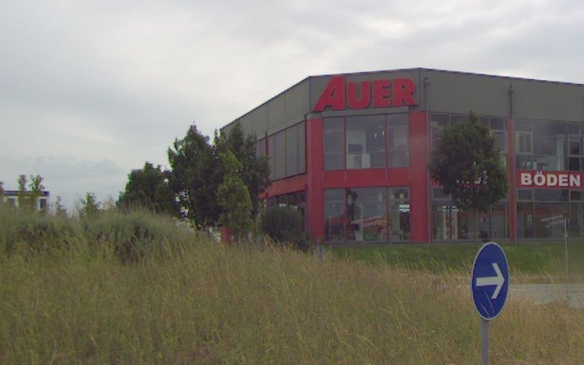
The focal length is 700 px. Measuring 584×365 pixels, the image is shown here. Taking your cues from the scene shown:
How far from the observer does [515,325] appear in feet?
29.7

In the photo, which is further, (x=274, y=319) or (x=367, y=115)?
(x=367, y=115)

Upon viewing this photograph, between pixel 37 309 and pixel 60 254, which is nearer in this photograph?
pixel 37 309

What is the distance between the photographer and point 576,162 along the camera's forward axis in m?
49.2

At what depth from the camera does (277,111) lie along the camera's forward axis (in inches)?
2058

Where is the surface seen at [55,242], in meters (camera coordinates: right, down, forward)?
(-3.06, 0.75, 9.36)

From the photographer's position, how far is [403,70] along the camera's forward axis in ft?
147

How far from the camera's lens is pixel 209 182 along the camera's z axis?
40151 millimetres

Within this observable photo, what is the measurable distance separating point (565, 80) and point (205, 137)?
25488 mm

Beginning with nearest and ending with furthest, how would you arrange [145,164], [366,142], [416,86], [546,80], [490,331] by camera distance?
1. [490,331]
2. [416,86]
3. [546,80]
4. [366,142]
5. [145,164]

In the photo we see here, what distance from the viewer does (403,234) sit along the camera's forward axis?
1736 inches

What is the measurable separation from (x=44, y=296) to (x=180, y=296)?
1.52 m

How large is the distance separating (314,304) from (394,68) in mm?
38462

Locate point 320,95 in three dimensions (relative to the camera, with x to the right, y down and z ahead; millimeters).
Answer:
(1951, -5491, 46257)

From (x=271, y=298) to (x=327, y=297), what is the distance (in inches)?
40.9

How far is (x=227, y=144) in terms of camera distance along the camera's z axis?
4145 centimetres

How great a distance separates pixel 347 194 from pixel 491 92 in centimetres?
1168

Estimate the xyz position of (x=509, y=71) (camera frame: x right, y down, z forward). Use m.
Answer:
(14.79, -7.21, 47.00)

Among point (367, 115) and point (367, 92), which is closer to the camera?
point (367, 92)

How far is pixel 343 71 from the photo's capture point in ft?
151

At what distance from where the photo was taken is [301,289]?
9083 millimetres

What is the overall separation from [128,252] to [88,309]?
4165 mm

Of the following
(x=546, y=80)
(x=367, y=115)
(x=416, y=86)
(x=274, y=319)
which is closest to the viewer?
(x=274, y=319)
